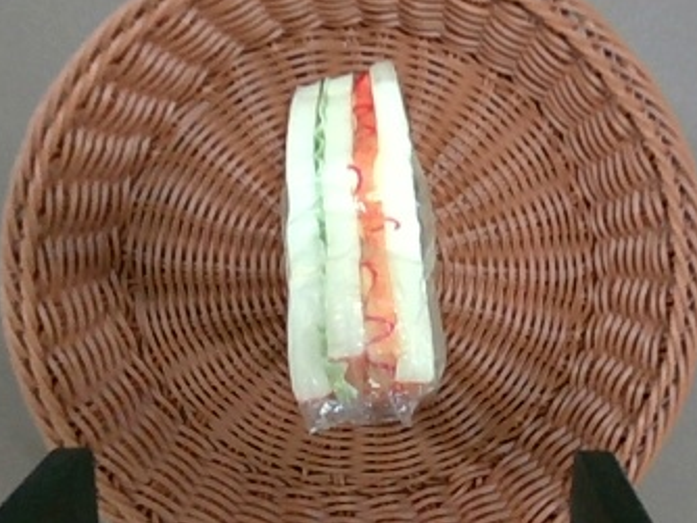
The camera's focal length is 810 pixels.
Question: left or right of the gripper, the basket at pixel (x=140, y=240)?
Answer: left

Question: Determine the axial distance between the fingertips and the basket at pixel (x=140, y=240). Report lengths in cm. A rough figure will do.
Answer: 21 cm

